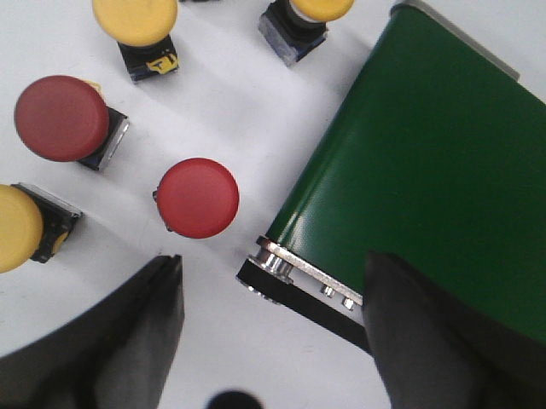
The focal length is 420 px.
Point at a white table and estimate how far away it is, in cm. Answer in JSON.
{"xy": [246, 94], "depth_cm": 28.0}
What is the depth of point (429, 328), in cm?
8.3
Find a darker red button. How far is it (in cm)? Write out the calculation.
Pixel: (61, 117)
Edge pixels: (61, 75), (61, 161)
Apparent span = 161 - 75 = 86 px
Physical span ≈ 3.8 cm
Depth = focal length * physical span / apparent span = 420 * 3.8 / 86 = 18.6 cm
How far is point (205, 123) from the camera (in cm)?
27.3
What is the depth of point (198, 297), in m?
0.268
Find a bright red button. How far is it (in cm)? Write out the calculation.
Pixel: (198, 196)
Edge pixels: (160, 217), (235, 180)
Apparent span = sqrt((235 - 160)^2 + (217 - 180)^2) = 84 px
Physical span ≈ 3.8 cm
Depth = focal length * physical span / apparent span = 420 * 3.8 / 84 = 19.0 cm
